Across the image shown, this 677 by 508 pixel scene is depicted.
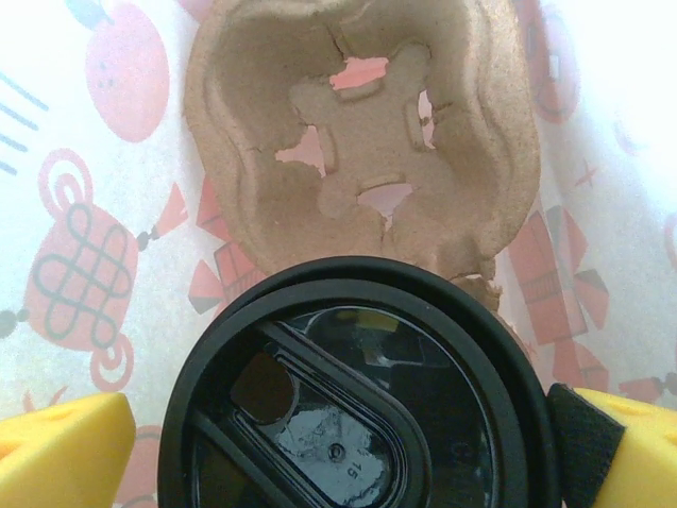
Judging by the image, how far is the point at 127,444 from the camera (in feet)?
0.319

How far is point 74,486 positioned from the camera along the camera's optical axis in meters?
0.072

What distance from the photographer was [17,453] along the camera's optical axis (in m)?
0.063

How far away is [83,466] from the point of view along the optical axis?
0.243 feet

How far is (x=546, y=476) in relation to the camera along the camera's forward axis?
0.292ft

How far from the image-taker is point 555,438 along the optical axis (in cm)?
9.3

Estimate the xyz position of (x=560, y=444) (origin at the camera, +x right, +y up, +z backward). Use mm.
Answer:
(49, -42, -92)

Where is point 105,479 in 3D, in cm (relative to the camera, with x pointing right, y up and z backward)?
(-4.6, -4.5, -8.2)

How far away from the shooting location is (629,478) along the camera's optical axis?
7.3cm

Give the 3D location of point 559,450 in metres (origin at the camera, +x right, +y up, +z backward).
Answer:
(0.049, -0.043, -0.091)

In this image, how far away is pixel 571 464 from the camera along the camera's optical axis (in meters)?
0.087

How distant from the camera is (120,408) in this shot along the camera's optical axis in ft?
0.285
